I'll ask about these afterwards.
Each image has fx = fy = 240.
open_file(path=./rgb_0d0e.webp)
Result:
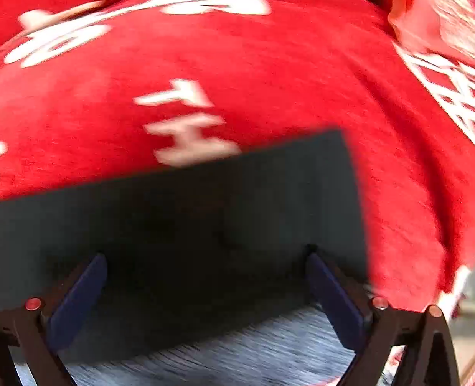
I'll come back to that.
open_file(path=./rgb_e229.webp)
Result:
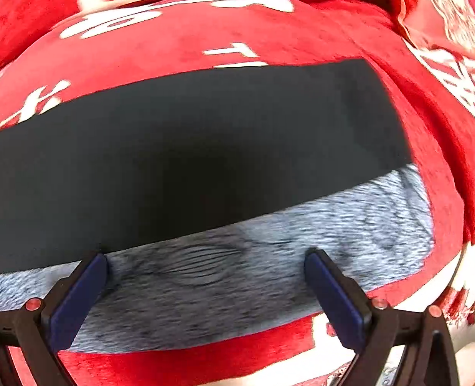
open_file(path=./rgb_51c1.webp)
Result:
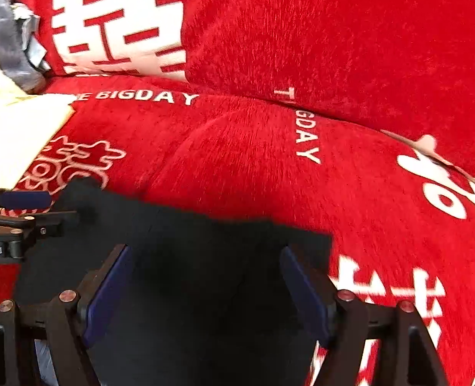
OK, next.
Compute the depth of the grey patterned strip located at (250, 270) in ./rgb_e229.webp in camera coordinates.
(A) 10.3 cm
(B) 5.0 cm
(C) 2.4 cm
(A)
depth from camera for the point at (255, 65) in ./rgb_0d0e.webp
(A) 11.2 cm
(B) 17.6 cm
(B)
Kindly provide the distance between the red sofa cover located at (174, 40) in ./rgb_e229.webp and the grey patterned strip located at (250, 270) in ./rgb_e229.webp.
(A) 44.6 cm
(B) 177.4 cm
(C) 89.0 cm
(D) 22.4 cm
(D)
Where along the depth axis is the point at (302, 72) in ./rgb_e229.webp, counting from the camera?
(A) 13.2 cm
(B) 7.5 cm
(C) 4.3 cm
(A)
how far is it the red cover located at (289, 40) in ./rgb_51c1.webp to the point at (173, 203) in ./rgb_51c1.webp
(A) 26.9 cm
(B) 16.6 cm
(A)
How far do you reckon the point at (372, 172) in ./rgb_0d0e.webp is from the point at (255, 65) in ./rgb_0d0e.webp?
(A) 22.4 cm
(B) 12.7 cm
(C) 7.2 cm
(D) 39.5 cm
(B)
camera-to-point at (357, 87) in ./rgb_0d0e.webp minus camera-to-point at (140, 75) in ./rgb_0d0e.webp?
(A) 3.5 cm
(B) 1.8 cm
(A)
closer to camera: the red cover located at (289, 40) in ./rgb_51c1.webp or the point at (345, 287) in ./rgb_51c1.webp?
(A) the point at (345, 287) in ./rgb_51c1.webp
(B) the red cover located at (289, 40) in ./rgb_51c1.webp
(A)
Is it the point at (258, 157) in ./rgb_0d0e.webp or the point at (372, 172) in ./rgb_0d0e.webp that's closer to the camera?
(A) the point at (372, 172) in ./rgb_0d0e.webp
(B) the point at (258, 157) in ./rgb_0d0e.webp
(B)
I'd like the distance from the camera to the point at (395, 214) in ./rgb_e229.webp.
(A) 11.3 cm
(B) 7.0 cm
(A)
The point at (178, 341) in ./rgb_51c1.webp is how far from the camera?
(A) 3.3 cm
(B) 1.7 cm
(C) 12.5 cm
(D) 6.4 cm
(C)
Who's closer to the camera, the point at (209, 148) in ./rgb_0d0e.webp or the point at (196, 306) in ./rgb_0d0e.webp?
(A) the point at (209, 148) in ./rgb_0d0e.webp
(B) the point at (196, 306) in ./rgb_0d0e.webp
(B)
